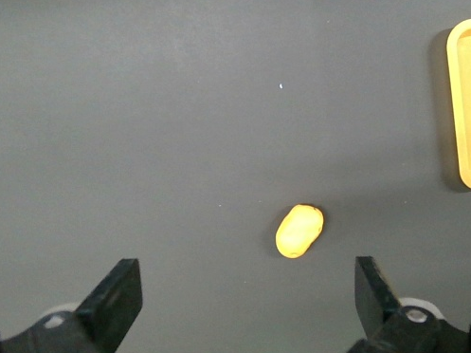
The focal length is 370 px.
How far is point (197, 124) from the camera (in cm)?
58.9
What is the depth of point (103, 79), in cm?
57.7
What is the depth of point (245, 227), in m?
0.620
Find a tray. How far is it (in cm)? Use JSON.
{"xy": [458, 101], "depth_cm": 55.0}
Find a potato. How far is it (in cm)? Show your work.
Location: (298, 230)
Edges: (280, 253), (317, 207)
Apparent size = sqrt((317 - 280)^2 + (253 - 207)^2) = 59 px
True size ≈ 9.2 cm
Depth = focal length * true size / apparent size = 370 * 9.2 / 59 = 57.7 cm
